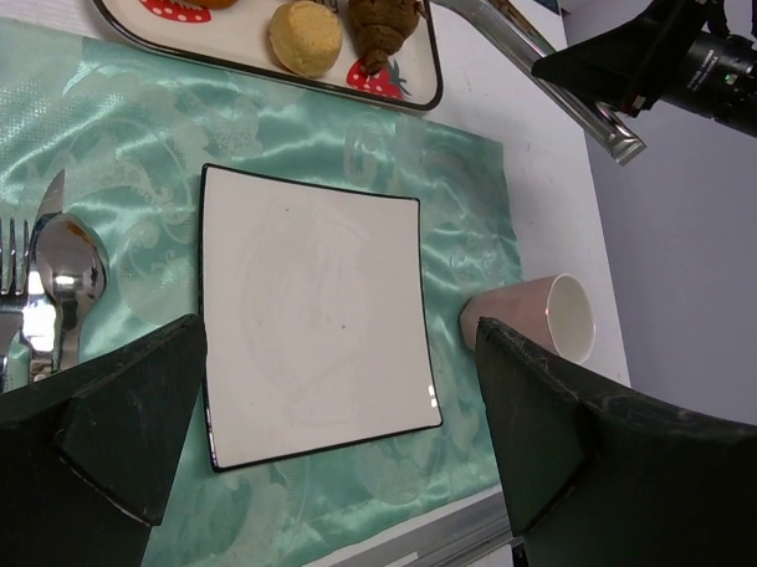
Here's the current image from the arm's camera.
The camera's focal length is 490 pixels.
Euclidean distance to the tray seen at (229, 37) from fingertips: 343 mm.
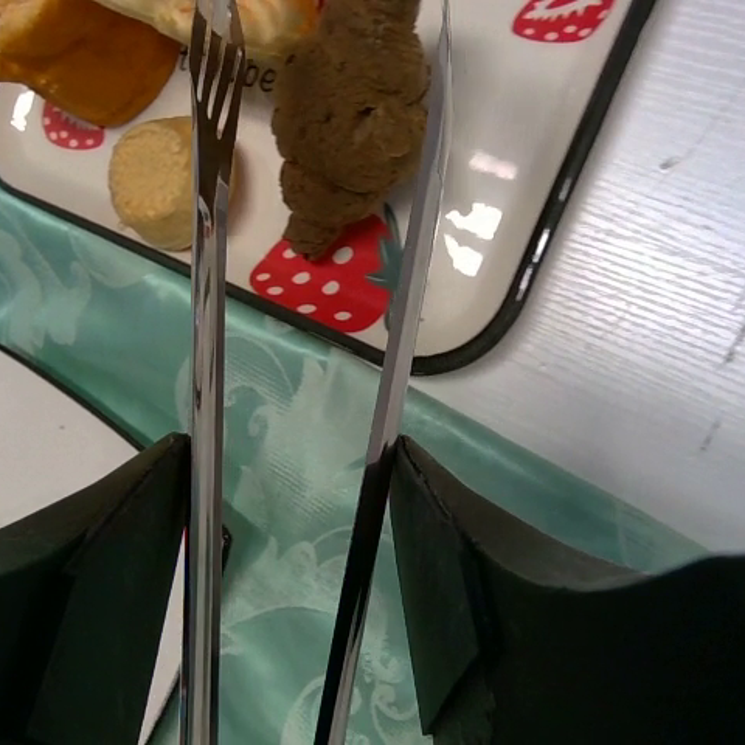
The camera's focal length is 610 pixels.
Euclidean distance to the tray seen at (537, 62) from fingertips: 192 mm.
